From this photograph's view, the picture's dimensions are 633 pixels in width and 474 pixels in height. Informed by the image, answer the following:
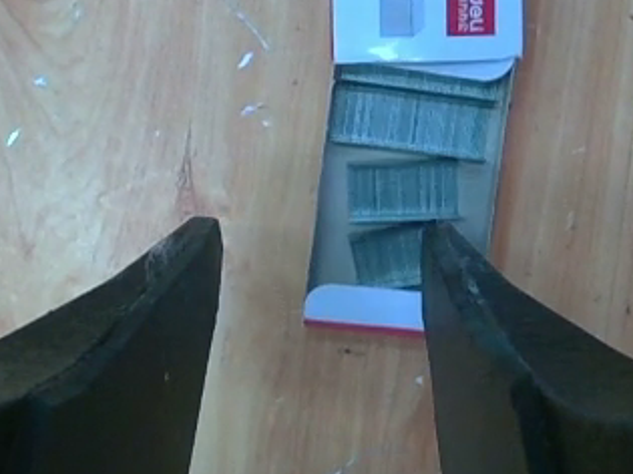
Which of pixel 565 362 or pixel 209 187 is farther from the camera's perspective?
pixel 209 187

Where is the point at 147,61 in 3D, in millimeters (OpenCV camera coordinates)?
(-37, -39, 169)

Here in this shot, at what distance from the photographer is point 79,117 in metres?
0.17

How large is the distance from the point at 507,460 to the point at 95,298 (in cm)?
5.8

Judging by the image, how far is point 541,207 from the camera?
173 millimetres

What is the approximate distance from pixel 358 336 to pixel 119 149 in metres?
0.07

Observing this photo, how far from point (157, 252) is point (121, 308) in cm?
2.6

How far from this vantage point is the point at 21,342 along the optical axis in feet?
0.30

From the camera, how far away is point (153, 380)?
106 mm

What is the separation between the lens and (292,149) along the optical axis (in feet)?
0.57

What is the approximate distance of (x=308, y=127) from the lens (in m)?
0.17

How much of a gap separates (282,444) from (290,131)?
0.07m

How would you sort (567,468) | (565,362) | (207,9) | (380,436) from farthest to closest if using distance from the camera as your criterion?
(380,436) > (207,9) > (565,362) > (567,468)

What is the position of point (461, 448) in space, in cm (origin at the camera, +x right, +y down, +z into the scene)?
(1.9, 2.8, 10.6)

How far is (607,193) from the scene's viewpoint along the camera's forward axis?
0.17 m

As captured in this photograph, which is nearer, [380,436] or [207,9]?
[207,9]

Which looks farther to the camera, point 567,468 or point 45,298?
point 45,298

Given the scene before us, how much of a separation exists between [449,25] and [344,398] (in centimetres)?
8.8

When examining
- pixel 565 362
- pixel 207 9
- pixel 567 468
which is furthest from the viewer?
pixel 207 9

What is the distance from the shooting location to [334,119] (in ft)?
0.55

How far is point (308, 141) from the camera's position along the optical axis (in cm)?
17.2

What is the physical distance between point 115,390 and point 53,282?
0.10 meters

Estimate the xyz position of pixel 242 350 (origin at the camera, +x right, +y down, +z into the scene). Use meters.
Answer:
(-0.017, 0.025, 0.184)
